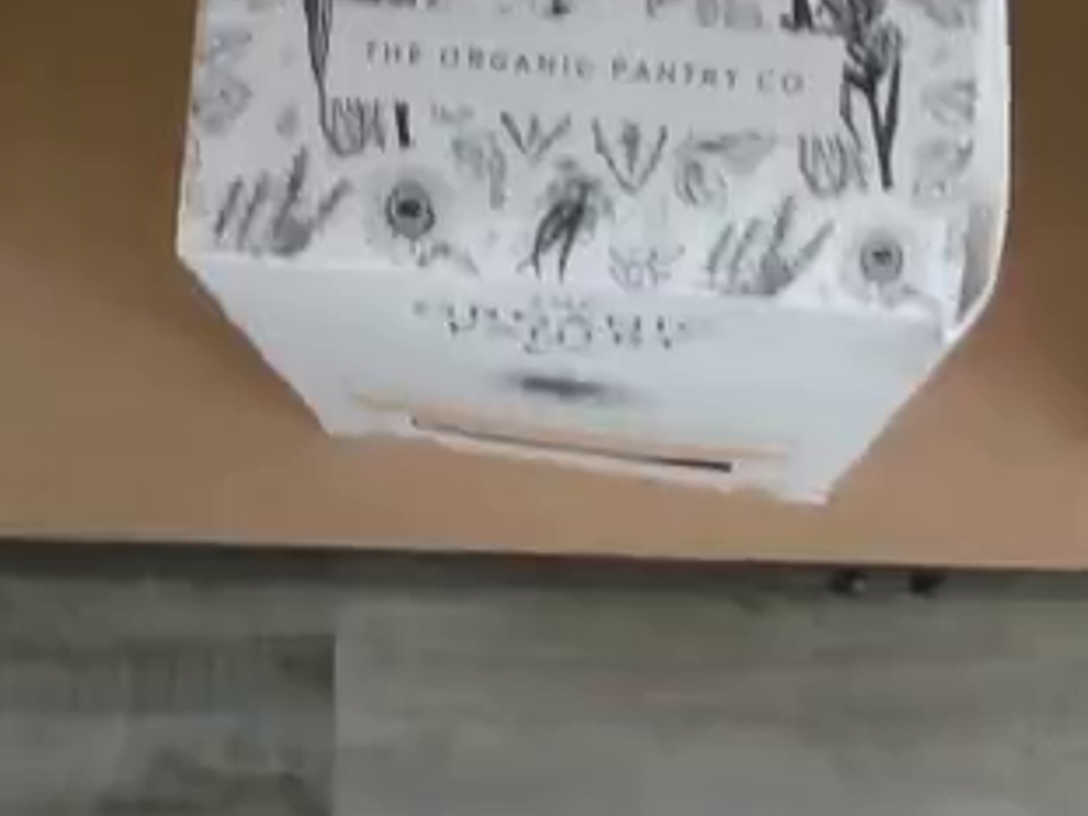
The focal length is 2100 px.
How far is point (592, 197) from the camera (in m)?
0.313
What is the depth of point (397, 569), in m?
0.568
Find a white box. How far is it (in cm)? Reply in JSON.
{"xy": [564, 183], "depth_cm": 31.3}
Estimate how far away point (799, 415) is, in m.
0.387
